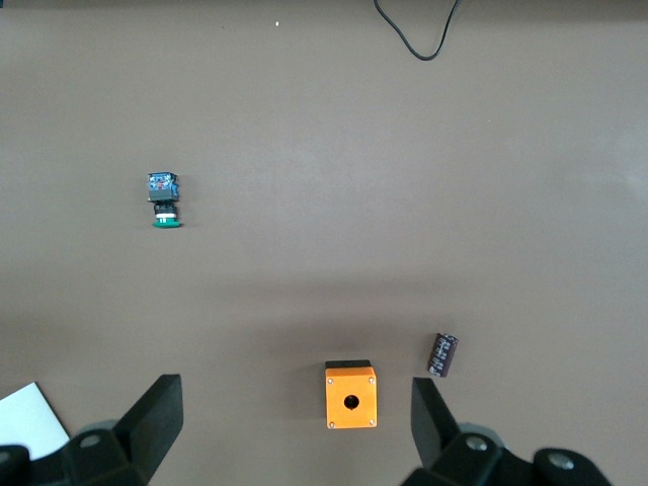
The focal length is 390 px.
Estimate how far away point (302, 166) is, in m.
0.595
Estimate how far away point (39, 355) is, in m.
0.610
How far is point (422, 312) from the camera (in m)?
0.617
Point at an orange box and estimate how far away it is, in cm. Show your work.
Pixel: (351, 382)
Endpoints: (350, 360), (352, 427)
Size in pixels = sqrt((352 - 350)**2 + (427 - 360)**2) = 67 px
Real size ~ 9.6 cm
Depth = focal length * real size / size in pixels = 390 * 9.6 / 67 = 55.9 cm
